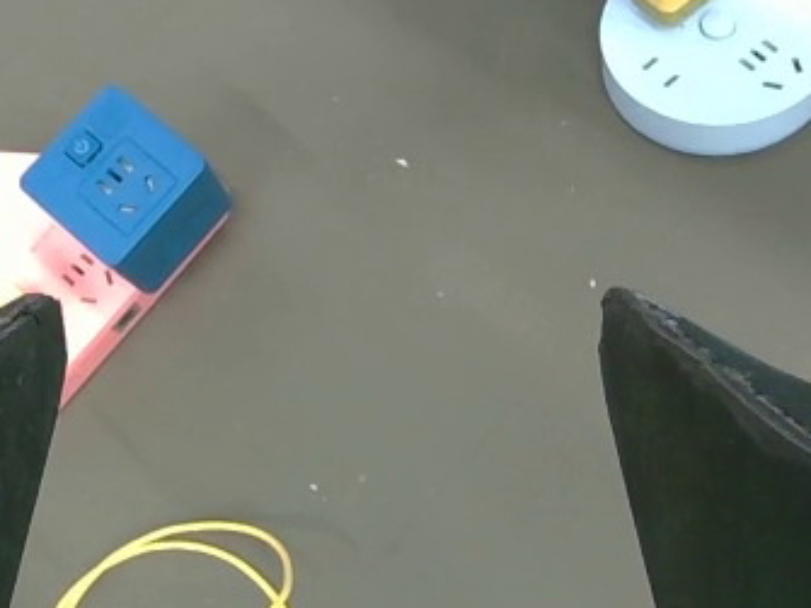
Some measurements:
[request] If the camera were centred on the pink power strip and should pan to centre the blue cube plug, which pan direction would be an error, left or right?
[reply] left
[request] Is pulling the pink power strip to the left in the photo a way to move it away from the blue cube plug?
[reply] yes
